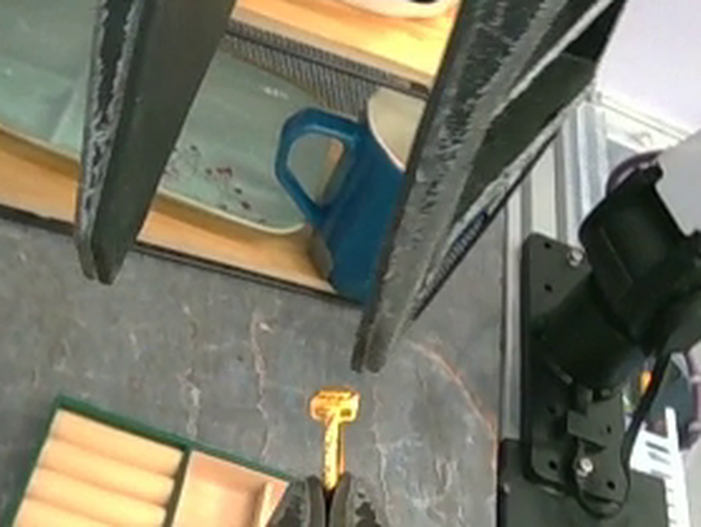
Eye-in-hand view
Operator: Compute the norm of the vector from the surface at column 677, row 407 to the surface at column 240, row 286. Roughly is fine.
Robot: ~0.30 m
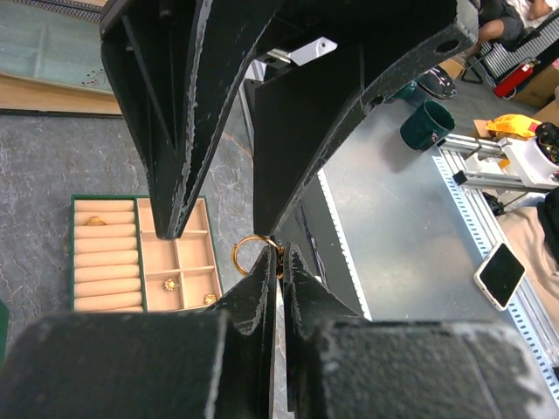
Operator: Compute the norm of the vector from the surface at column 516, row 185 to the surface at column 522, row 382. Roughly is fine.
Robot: ~1.05 m
